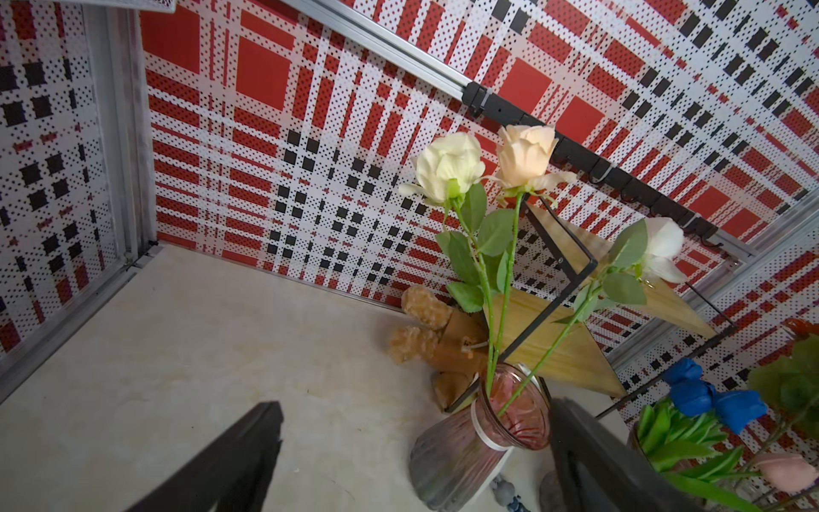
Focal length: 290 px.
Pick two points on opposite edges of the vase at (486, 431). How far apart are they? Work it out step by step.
True size ≈ 22.3 cm
Endpoints: (413, 485), (540, 392)
Size in pixels = sqrt((540 - 413)^2 + (485 - 392)^2) = 157 px
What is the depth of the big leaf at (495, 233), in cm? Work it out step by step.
True size ≈ 4.0 cm
Endpoints: (495, 255), (496, 209)
Size in pixels = sqrt((496 - 495)^2 + (255 - 209)^2) = 46 px
Depth = focal length * true size / size in pixels = 290 * 4.0 / 46 = 25.2 cm
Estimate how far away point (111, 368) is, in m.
0.37
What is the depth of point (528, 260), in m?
0.67
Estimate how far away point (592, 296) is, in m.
0.36
